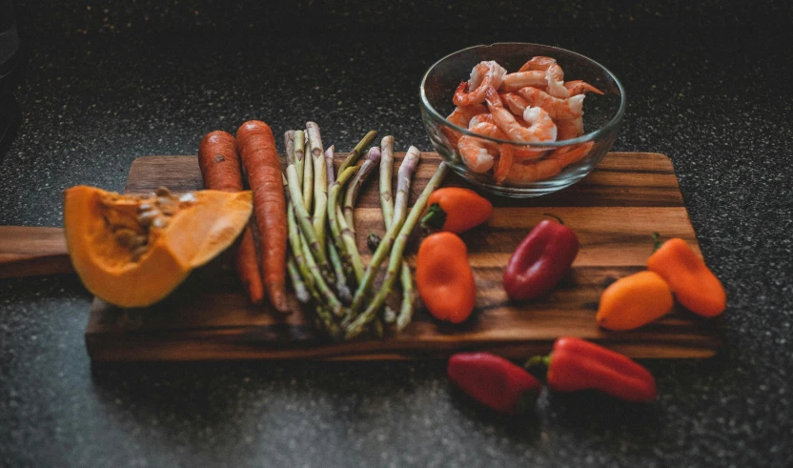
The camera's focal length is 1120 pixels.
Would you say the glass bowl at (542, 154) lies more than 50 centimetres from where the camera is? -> yes
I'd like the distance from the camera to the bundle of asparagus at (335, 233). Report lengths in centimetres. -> Somewhere near 86.6 centimetres.
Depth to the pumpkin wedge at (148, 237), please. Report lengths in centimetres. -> I'd estimate 79.6 centimetres.
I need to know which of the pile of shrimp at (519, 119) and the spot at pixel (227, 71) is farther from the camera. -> The spot at pixel (227, 71), by depth.
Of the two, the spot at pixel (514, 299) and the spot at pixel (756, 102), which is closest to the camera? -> That would be the spot at pixel (514, 299).
